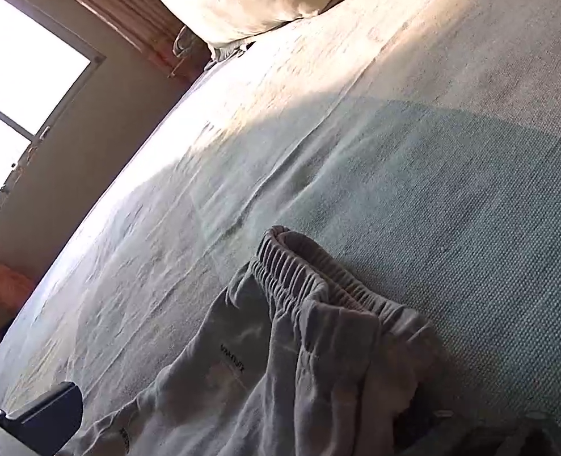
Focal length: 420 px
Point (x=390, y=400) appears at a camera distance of 10.0cm.
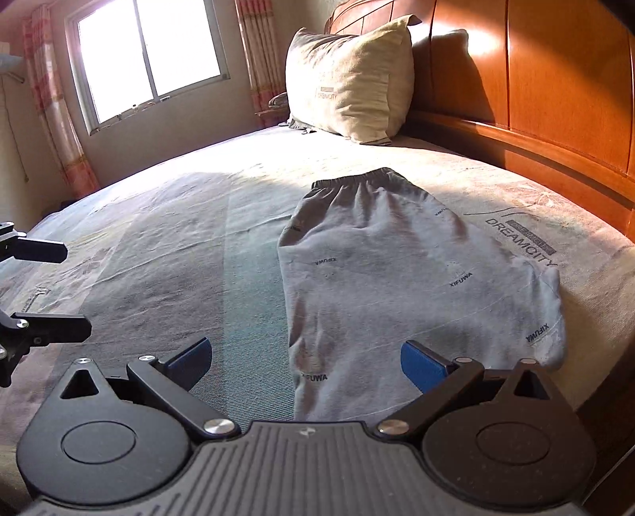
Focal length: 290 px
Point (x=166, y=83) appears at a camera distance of 203.4cm.
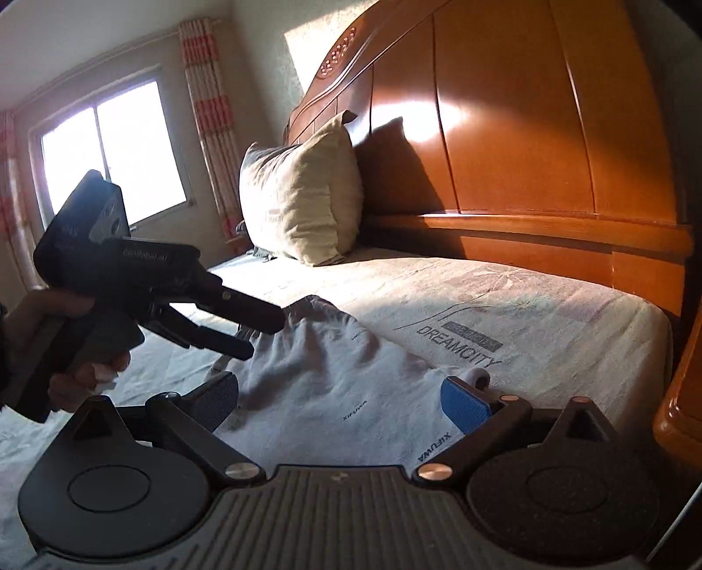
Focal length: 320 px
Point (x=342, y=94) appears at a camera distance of 85.4cm.
